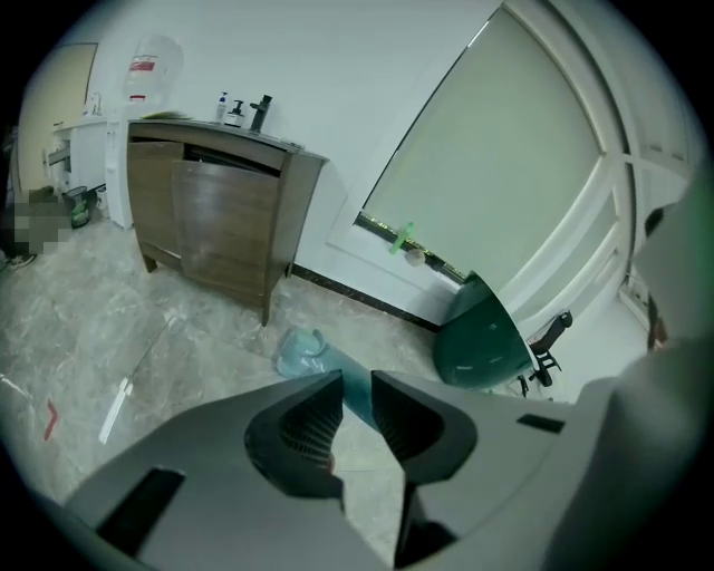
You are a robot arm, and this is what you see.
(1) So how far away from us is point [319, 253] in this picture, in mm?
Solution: 1068 millimeters, roughly.
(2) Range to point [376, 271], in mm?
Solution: Estimated at 1143 millimeters.
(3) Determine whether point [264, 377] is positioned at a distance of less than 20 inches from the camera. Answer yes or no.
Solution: no
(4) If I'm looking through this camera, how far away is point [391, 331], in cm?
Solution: Approximately 124.3 centimeters.
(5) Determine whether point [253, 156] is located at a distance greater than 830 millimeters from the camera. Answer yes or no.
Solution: no
